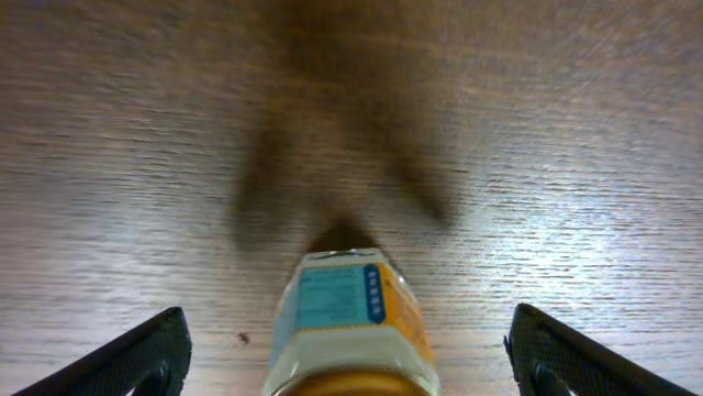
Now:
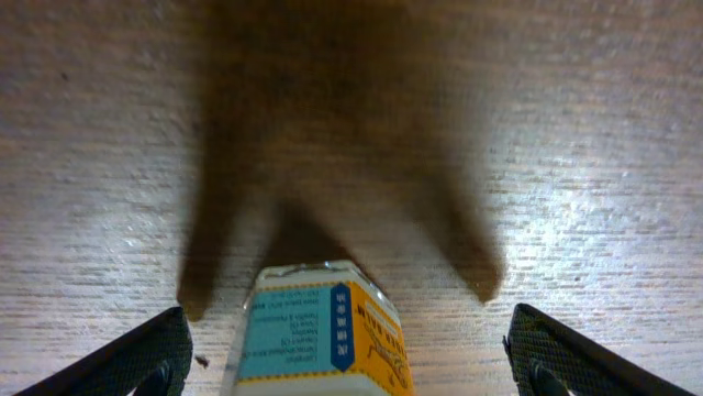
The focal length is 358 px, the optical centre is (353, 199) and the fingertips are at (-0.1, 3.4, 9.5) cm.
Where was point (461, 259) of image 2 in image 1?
[469, 249]
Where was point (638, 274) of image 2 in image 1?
[618, 267]
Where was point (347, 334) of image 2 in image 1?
[379, 299]
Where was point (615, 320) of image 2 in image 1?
[601, 309]
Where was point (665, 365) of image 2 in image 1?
[649, 355]
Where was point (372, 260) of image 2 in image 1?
[395, 248]
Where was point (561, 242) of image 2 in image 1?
[552, 236]
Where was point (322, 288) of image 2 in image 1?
[356, 267]
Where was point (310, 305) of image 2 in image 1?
[347, 279]
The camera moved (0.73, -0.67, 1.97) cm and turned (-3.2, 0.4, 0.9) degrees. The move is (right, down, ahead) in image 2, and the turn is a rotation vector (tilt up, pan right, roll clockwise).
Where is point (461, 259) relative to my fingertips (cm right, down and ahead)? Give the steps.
Match in image 1: (469, 249)
Lens distortion: small
With the camera's turn undone = (469, 249) rotated by (3.2, -0.4, -0.9) degrees = (466, 227)
Disparity in y = 227 - 259 = -32 px
Pixels from centre = 227 - 199 = 28 px
Depth = (focal length * move down - pixels from centre * move ahead) / disparity = (358 * (-0.67) - 28 * 1.97) / (-32) = (-239.86 - 55.16) / (-32) = -295.02 / (-32) = 9.2 cm
Right of the camera = (x - centre x) * depth / focal length = (461 - 353) * 9.2 / 358 = 2.8 cm
Down from the camera = (y - centre y) * depth / focal length = (259 - 199) * 9.2 / 358 = 1.5 cm
From the fingertips = (right, down, depth) - fingertips = (2.8, 1.5, 9.2) - (-0.1, 3.4, 9.5) = (2.9, -1.9, -0.3) cm
Is that point where the fingertips would close? maybe
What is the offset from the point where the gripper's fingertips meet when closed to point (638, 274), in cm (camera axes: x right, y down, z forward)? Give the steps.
Match in image 1: (618, 267)
Lens distortion: small
With the camera's turn undone = (618, 267) rotated by (3.2, -0.4, -0.9) degrees = (613, 242)
Disparity in y = 242 - 274 = -32 px
Pixels from centre = 242 - 199 = 43 px
Depth = (focal length * move down - pixels from centre * move ahead) / disparity = (358 * (-0.67) - 43 * 1.97) / (-32) = (-239.86 - 84.71) / (-32) = -324.57 / (-32) = 10.1 cm
Right of the camera ≈ 8.2 cm
Down from the camera ≈ 2.2 cm
From the fingertips = (right, down, depth) - fingertips = (8.2, 2.2, 10.1) - (-0.1, 3.4, 9.5) = (8.3, -1.2, 0.6) cm
Is that point where the fingertips would close? no
